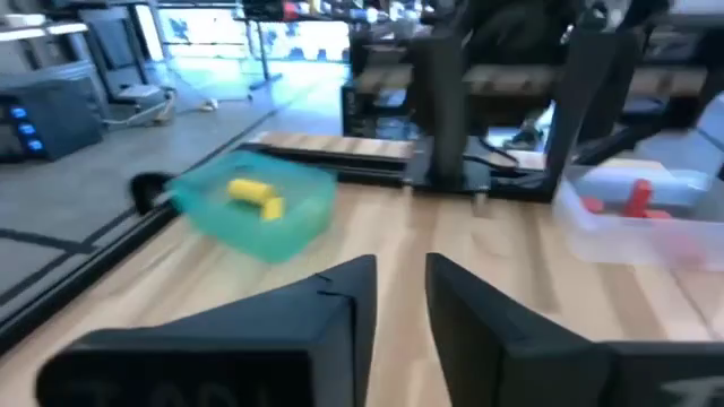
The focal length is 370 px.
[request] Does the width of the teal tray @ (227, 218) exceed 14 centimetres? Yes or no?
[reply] yes
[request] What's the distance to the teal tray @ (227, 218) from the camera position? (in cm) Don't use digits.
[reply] forty-two centimetres
